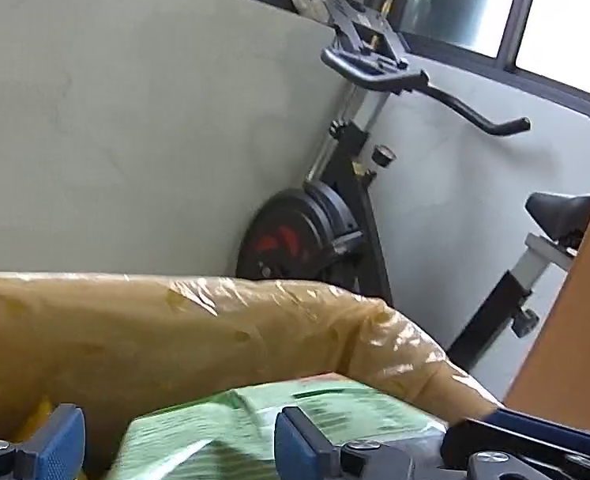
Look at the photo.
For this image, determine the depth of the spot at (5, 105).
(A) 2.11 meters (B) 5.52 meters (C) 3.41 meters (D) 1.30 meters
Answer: D
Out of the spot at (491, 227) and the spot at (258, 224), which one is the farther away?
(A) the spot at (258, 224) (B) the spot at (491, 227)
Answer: A
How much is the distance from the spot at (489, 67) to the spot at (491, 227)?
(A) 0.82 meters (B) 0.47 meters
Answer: B
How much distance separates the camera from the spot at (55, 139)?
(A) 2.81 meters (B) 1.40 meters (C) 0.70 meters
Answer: B
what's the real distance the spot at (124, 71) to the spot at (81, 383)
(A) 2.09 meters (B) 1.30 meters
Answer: B
